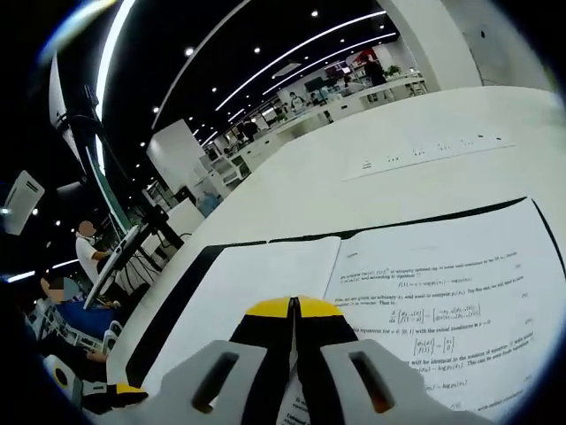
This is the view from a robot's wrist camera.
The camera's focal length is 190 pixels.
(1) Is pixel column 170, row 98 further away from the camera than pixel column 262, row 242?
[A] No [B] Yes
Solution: B
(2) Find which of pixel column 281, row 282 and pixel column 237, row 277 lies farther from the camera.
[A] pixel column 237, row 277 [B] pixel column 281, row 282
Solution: A
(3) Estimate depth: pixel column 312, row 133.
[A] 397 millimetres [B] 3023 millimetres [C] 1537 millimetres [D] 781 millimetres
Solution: D
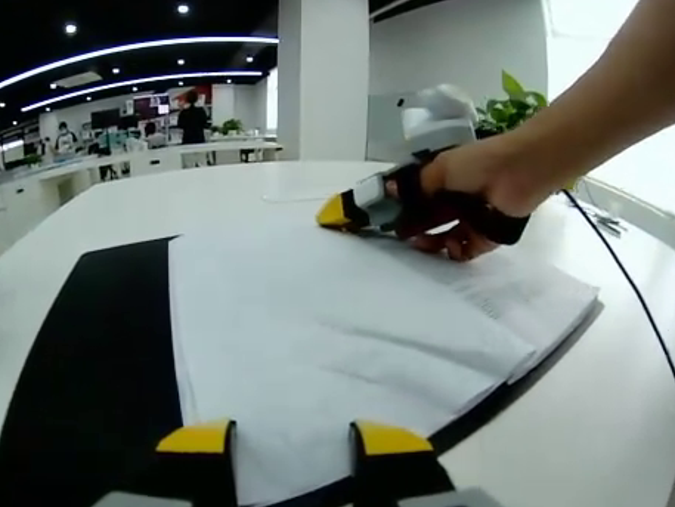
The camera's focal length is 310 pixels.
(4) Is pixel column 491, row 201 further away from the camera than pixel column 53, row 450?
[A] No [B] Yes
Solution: B
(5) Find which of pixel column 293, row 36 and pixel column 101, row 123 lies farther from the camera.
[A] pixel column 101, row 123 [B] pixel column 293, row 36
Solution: A
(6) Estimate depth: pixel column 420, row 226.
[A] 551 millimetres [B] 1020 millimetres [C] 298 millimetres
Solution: C
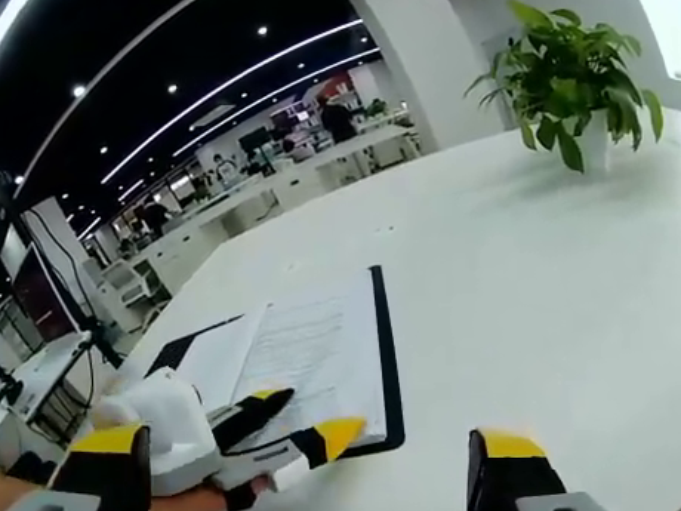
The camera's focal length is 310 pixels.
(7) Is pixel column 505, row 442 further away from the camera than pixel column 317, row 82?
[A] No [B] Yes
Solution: A
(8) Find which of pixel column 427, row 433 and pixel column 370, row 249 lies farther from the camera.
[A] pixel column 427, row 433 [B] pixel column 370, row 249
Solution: B
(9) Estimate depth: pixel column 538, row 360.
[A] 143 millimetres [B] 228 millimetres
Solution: B
